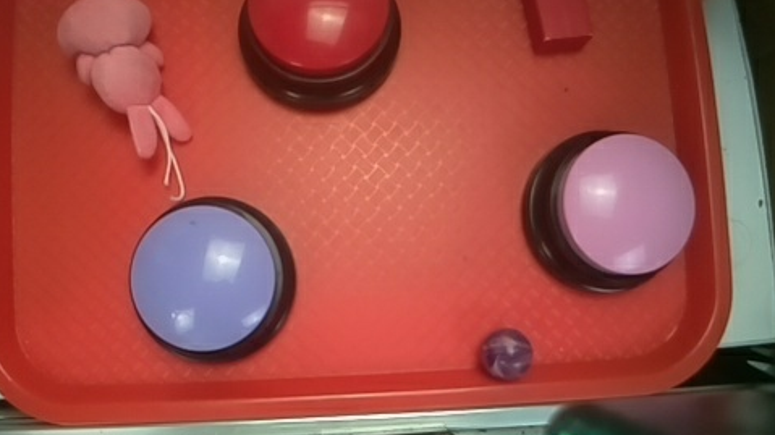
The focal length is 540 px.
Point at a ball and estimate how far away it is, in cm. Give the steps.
Position in the image: (503, 354)
Endpoints: (479, 354), (533, 354)
Span in pixels = 533 - 479 = 54 px
True span: about 2.7 cm
Distance from the camera = focal length * true span / span in pixels = 540 * 2.7 / 54 = 27.0 cm
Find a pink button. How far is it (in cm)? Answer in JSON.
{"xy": [625, 204], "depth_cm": 26.1}
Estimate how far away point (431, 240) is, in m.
0.294
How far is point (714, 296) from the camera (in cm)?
28.2
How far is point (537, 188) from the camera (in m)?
0.281
